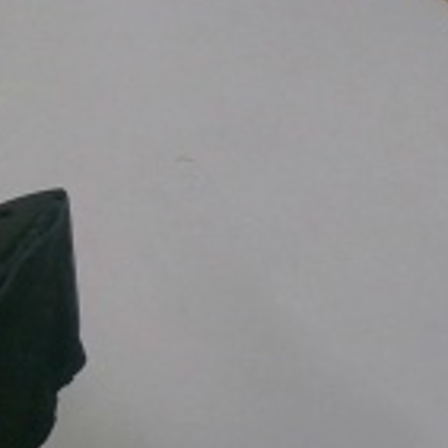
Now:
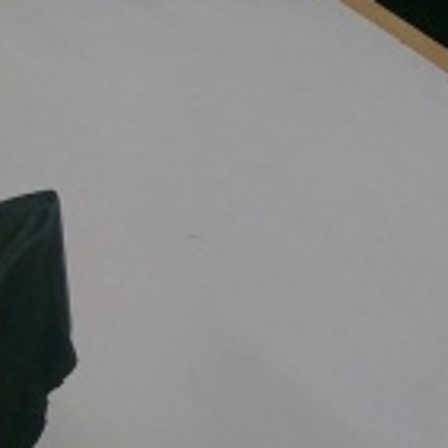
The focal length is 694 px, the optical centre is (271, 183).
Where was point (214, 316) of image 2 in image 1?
[208, 241]
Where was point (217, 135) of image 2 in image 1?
[212, 55]
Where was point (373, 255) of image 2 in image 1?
[377, 185]
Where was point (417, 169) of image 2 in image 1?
[423, 100]
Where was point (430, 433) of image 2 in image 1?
[438, 369]
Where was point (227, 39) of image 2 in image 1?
out of view
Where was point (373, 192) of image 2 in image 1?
[377, 121]
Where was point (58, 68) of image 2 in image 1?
out of view
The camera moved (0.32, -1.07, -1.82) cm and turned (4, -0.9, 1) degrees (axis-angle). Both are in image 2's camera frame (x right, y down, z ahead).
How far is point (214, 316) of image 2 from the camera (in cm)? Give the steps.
Match in image 1: (208, 241)
Lens distortion: small
With the camera's turn undone = (208, 241) rotated by (-4, 0.9, -1) degrees = (220, 291)
Shift in y = 291 - 316 = -25 px
Pixels from centre = 291 - 183 = 108 px
Depth = (focal length * move down - pixels from centre * move ahead) / shift = (694 * (-1.07) - 108 * (-1.82)) / (-25) = (-742.58 - (-196.56)) / (-25) = -546.02 / (-25) = 21.8 cm
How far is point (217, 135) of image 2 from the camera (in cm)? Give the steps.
Match in image 1: (212, 55)
Lens distortion: small
With the camera's turn undone = (212, 55) rotated by (-4, 0.9, -1) degrees = (222, 106)
Shift in y = 106 - 135 = -29 px
Pixels from centre = 106 - 183 = -77 px
Depth = (focal length * move down - pixels from centre * move ahead) / shift = (694 * (-1.07) - (-77) * (-1.82)) / (-29) = (-742.58 - 140.14) / (-29) = -882.72 / (-29) = 30.4 cm
